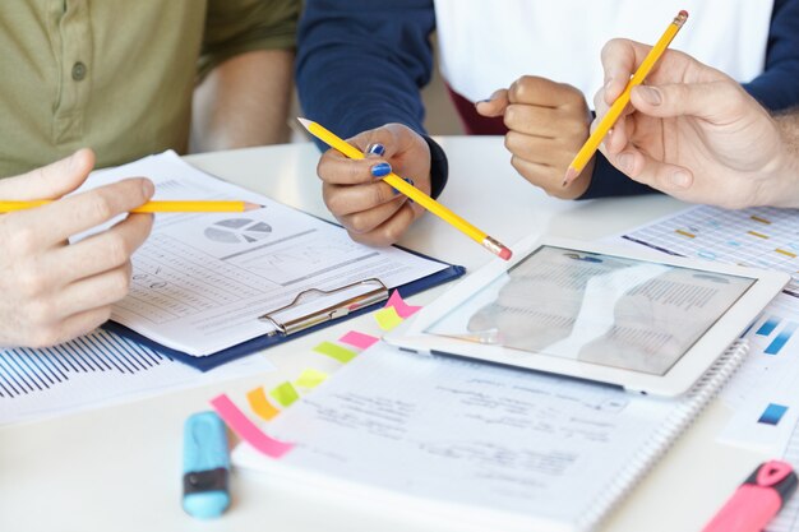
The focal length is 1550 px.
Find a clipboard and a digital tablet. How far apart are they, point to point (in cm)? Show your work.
Clipboard: at (301, 320), depth ≈ 113.3 cm
Digital tablet: at (595, 315), depth ≈ 109.2 cm
Gap in the image plane ≈ 20.9 cm
Depth gap = 113.3 - 109.2 = 4.1 cm
Distance = sqrt(gap in the image plane^2 + depth gap^2) = sqrt(20.9^2 + 4.1^2) = 21.3 cm
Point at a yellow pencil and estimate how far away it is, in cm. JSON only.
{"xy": [412, 193], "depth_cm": 121.1}
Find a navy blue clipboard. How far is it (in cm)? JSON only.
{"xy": [276, 339], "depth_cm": 111.4}
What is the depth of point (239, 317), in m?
1.145
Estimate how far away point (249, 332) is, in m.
1.119
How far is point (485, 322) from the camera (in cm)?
108.7
